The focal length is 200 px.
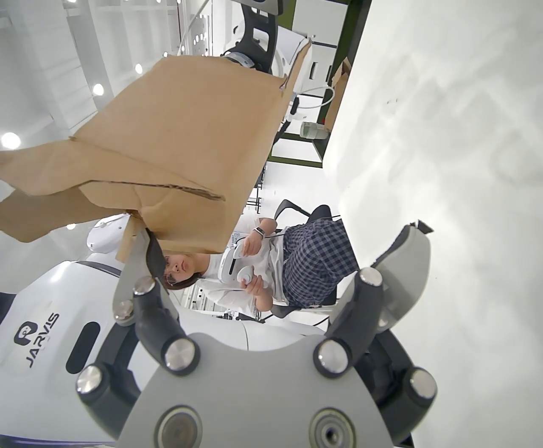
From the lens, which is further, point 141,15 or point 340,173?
point 141,15

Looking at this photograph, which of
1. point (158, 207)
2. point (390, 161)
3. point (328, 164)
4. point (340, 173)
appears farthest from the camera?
point (328, 164)

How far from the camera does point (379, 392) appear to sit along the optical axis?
0.222 ft

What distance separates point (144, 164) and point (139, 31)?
6.550 metres

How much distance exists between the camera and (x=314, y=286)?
29.37 inches

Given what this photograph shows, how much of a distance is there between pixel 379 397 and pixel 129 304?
0.322 feet

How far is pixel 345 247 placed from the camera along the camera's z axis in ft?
2.008

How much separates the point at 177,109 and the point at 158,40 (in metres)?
6.994

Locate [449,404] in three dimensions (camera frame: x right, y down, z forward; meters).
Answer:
(0.187, 0.192, 0.181)

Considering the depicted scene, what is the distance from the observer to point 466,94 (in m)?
0.187

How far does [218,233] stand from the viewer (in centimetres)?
11.2

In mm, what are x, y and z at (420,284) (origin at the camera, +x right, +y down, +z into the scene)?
(57, 25, 73)

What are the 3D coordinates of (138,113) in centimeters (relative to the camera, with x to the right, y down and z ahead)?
(-6.6, -5.3, 9.8)

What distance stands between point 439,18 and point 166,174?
35.9 cm

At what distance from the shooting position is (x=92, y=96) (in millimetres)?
3715

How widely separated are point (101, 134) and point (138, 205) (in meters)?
0.040

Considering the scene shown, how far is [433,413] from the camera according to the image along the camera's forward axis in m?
0.197

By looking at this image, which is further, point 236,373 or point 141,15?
point 141,15

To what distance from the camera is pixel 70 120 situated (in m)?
3.402

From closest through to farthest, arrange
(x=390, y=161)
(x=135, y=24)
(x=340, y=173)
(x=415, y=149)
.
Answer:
(x=415, y=149) → (x=390, y=161) → (x=340, y=173) → (x=135, y=24)

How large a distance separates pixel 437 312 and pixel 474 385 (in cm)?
7.2

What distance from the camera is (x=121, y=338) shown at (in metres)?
0.069

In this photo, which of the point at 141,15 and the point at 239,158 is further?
the point at 141,15
